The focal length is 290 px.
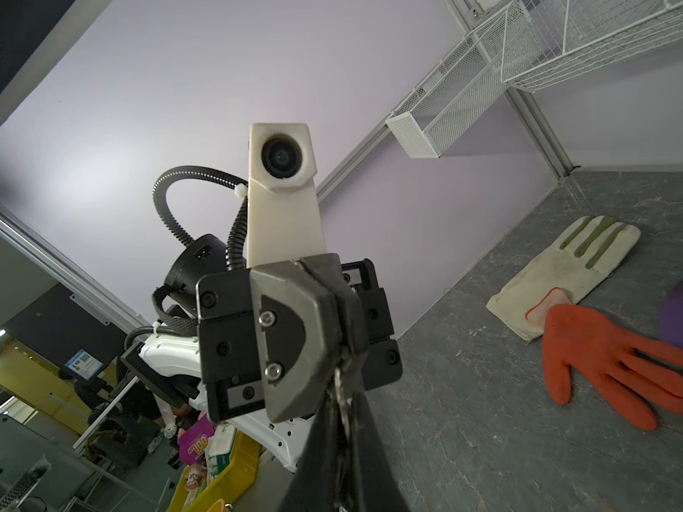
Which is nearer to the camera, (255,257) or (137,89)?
(255,257)

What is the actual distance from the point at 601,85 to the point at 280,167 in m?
0.689

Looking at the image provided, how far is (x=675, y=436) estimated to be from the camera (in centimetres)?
30.0

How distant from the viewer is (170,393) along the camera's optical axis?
41.4cm

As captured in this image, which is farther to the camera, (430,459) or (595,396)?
(430,459)

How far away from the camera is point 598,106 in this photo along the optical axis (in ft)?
1.836

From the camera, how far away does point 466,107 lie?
0.529m

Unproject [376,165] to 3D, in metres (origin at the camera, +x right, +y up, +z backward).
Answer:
(0.084, 0.204, -0.684)

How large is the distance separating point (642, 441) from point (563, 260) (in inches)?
11.28

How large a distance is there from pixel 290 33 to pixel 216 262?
58.4 centimetres

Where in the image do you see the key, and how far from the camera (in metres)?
(340,393), 0.087 metres

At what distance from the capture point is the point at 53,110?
0.583 m

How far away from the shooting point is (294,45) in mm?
604

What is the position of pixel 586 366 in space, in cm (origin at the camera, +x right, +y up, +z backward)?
(32.2, -13.5, -38.2)

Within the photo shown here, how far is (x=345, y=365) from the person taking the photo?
83 mm

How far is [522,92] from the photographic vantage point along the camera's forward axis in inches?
26.27

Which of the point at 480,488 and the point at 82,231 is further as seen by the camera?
the point at 82,231

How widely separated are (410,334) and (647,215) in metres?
0.481
